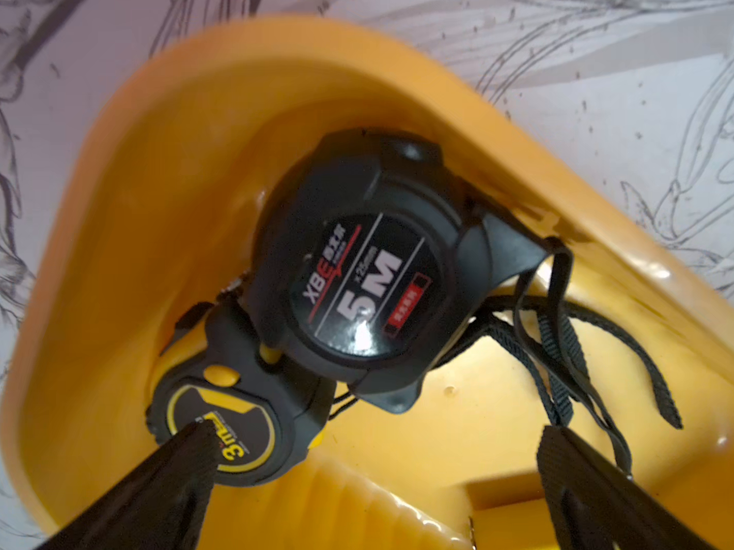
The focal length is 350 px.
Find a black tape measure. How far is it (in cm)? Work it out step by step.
Pixel: (225, 381)
Endpoints: (167, 346), (303, 459)
Size in pixels = sqrt((303 - 167)**2 + (459 - 346)**2) = 177 px
Physical size ~ 5.8 cm
Depth = focal length * physical size / size in pixels = 350 * 5.8 / 177 = 11.5 cm
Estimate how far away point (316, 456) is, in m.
0.164
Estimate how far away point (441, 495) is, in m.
0.166
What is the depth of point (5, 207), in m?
0.141
